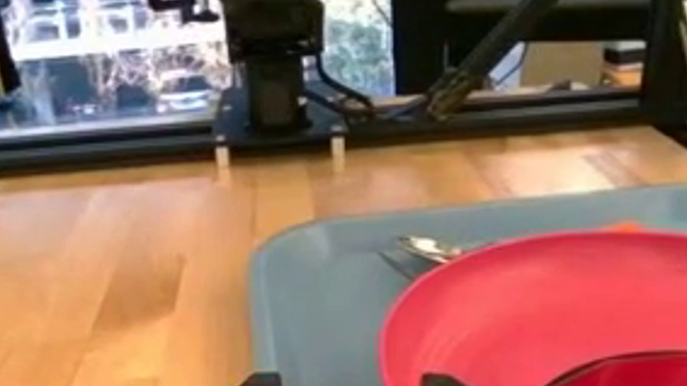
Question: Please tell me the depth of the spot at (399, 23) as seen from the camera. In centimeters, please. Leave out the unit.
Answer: 112.1

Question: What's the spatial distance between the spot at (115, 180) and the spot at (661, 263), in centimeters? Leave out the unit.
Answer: 45.8

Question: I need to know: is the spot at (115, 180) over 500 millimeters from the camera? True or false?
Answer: True

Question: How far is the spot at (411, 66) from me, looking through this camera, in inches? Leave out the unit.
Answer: 44.8

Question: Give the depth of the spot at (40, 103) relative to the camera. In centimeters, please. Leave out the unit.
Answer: 295.4

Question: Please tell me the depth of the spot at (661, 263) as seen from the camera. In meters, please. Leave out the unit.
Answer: 0.450

